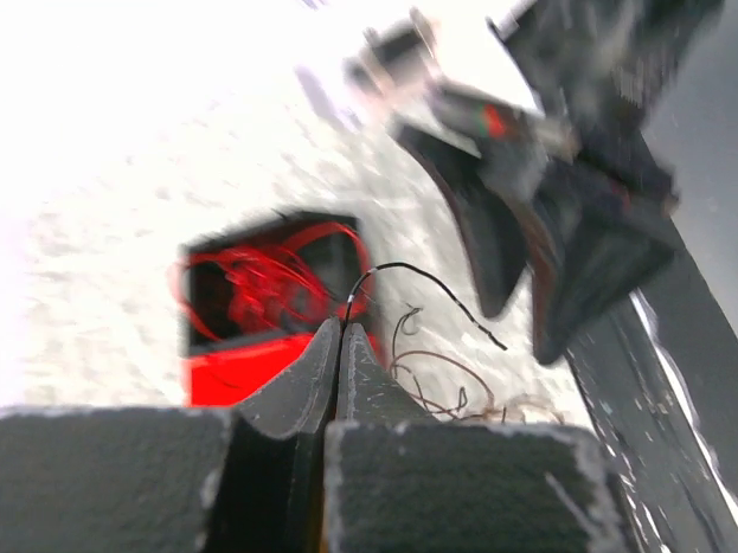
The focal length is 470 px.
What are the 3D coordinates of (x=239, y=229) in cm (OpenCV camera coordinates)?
(-13.0, -4.8, 46.5)

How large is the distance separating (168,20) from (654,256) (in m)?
0.602

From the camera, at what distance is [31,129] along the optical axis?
25.76 inches

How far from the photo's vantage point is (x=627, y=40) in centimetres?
16.1

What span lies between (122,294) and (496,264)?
54.9cm

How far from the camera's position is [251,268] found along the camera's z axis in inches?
19.76

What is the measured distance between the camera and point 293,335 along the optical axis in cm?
41.0

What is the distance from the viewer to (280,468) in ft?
0.154

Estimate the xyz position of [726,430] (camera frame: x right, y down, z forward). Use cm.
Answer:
(26.1, 11.2, 33.7)

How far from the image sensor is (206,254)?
484mm

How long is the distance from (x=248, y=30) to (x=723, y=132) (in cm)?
54.2

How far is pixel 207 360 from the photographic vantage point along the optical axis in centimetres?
44.1

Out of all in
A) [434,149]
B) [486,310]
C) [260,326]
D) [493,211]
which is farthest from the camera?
[260,326]

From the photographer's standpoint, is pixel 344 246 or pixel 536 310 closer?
pixel 536 310

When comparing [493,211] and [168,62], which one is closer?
[493,211]

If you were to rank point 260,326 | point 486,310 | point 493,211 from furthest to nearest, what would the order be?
1. point 260,326
2. point 486,310
3. point 493,211

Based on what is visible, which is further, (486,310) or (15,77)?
(15,77)

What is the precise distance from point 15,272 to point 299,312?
525mm

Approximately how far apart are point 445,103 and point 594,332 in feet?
0.934

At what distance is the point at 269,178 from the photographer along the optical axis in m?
0.566

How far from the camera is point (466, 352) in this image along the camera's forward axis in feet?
1.401

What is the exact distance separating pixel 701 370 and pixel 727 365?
0.056 ft

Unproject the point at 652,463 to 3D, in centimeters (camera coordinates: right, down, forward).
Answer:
(21.7, 14.3, 35.3)
